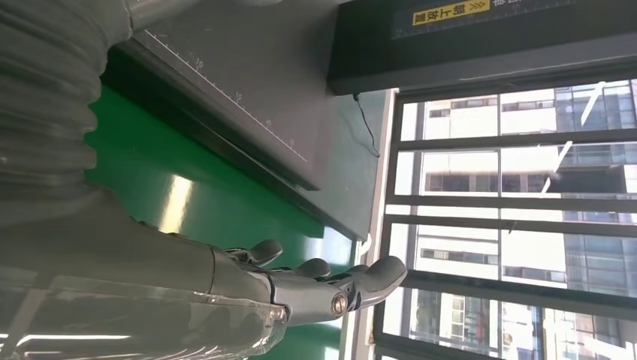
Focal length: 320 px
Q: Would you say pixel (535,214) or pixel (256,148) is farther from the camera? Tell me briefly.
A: Farther: pixel (535,214)
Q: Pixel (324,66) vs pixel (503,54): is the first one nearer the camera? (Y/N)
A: N
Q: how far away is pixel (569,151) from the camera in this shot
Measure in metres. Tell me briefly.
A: 2.51 meters, roughly.
